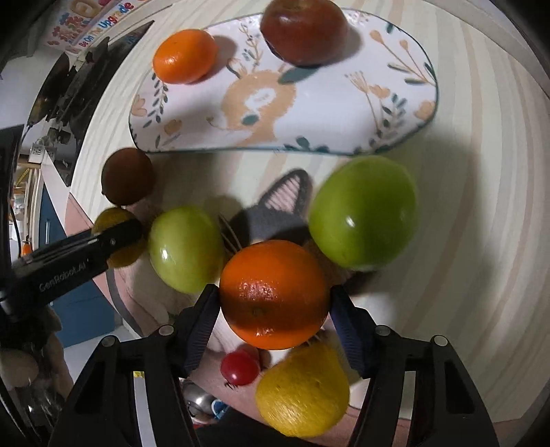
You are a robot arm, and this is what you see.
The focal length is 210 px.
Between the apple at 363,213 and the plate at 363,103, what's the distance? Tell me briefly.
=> About 0.093 metres apart.
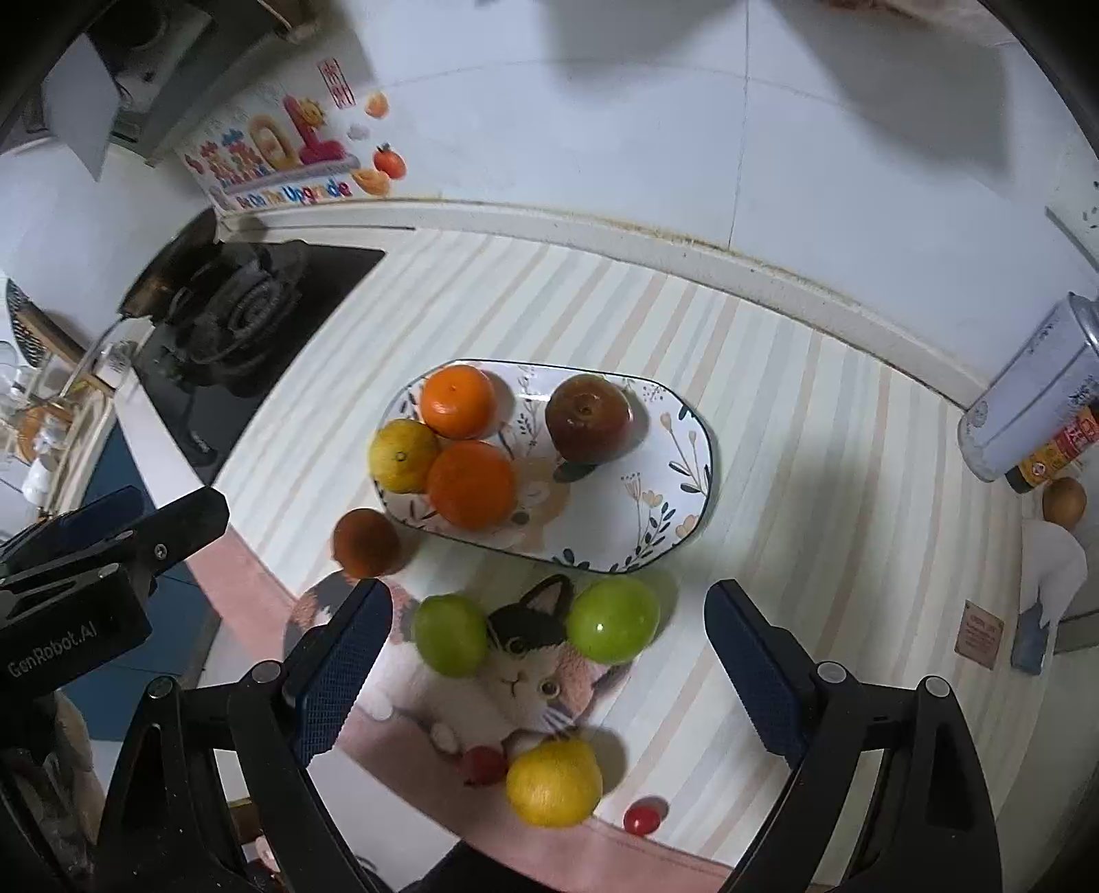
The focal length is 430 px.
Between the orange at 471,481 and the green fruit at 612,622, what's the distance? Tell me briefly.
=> About 0.130 metres apart.
